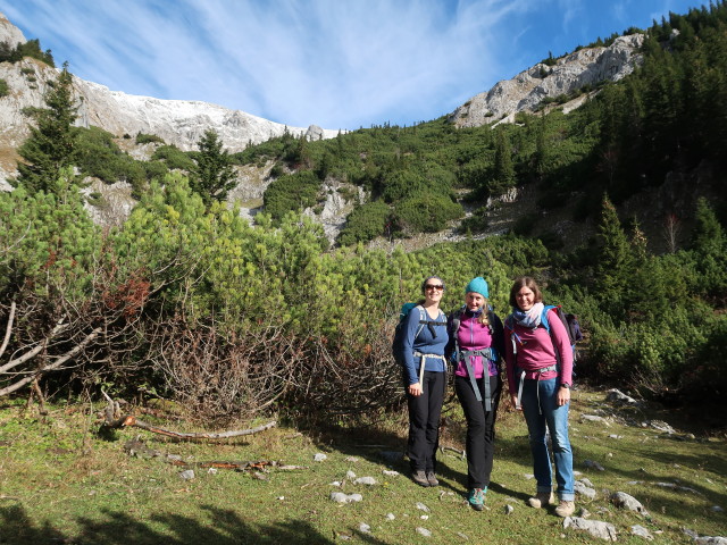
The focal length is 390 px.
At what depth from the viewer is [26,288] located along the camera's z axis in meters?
4.51

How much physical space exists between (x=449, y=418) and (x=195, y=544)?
4901 mm

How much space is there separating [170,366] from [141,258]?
1521 millimetres

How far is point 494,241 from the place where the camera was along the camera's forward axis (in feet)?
119

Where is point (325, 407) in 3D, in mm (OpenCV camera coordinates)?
(-554, 1960, 5699)

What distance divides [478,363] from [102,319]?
15.6ft

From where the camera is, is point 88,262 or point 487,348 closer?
point 487,348

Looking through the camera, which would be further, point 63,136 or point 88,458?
point 63,136

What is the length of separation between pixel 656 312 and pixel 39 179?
1275 inches

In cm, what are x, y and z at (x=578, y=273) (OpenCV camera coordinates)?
(1433, 4, 2605)

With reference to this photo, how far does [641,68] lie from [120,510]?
259ft

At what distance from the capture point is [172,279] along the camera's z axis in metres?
5.32

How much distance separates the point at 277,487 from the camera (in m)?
3.47

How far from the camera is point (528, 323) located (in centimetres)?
344

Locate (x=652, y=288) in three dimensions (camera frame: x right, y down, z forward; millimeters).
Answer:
(11364, 647, 15383)

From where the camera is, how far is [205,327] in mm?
5422

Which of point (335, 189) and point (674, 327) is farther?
point (335, 189)

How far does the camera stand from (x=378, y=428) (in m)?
5.73

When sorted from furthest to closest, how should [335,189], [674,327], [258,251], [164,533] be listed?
[335,189], [674,327], [258,251], [164,533]

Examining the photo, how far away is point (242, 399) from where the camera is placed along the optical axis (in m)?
4.93

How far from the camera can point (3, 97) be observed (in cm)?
5684

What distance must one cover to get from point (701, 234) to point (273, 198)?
2188 inches

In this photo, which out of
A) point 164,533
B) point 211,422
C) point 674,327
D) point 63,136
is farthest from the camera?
point 63,136
